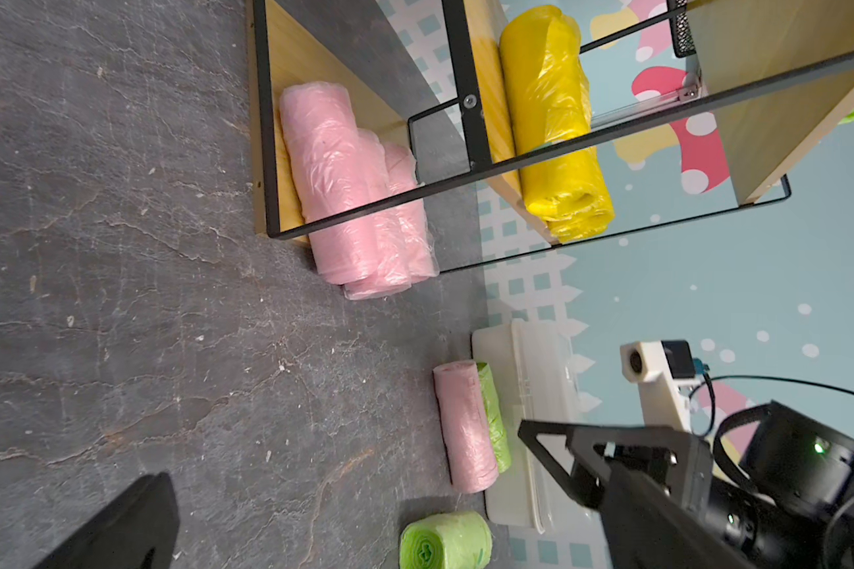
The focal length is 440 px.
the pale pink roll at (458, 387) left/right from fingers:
right by 90 mm
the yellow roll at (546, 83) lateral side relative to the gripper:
right
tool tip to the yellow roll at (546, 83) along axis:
253 mm
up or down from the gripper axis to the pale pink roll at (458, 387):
down
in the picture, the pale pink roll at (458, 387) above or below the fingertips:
above
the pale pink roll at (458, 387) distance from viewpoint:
521 mm
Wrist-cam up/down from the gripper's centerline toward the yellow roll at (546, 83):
up
